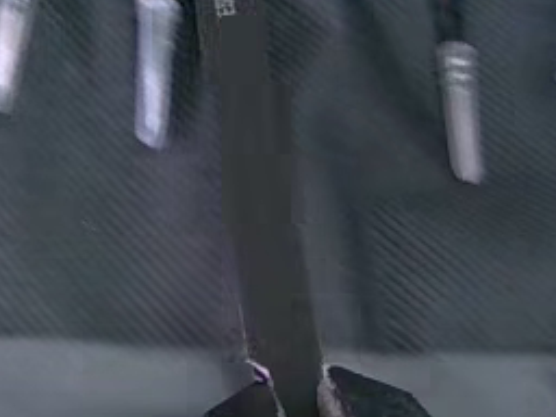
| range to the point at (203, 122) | 5.0 in |
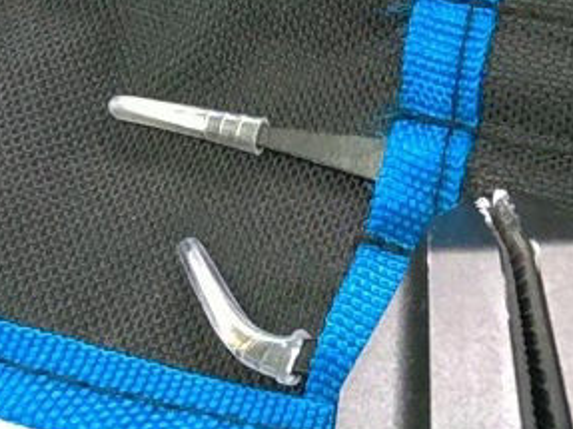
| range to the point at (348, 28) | 4.5 in |
